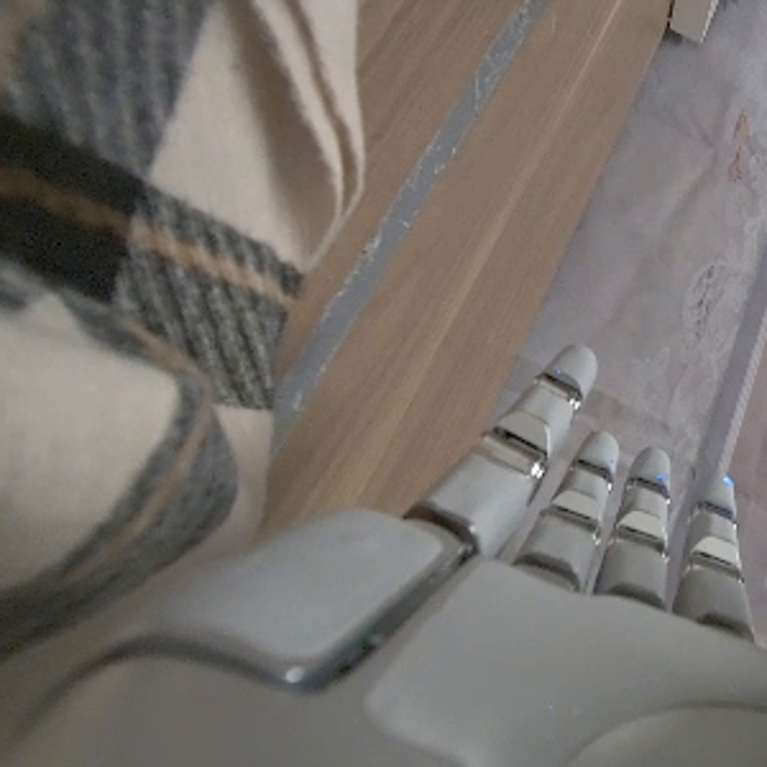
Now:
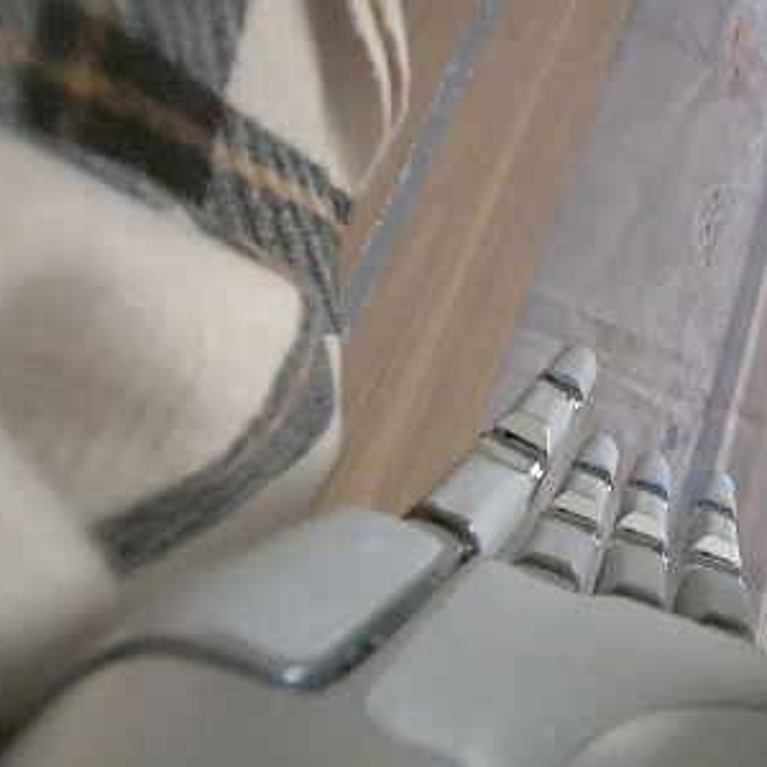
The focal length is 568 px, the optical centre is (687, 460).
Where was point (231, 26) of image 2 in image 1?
[158, 111]
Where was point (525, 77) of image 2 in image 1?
[518, 156]
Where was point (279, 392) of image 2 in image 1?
[141, 493]
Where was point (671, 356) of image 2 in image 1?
[657, 426]
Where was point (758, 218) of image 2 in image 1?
[751, 293]
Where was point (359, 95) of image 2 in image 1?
[309, 177]
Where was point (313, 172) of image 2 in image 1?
[253, 249]
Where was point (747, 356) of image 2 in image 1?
[734, 428]
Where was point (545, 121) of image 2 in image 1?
[541, 195]
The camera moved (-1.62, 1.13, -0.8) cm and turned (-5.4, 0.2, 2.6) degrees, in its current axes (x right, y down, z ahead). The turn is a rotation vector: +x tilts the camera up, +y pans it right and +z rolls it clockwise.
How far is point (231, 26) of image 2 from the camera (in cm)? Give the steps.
Match in image 1: (158, 111)
Lens distortion: small, but non-square pixels can throw off triangulation
Depth ~ 11.1 cm
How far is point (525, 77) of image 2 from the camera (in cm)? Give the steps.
Match in image 1: (518, 156)
Lens distortion: small, but non-square pixels can throw off triangulation
Depth ~ 32.8 cm
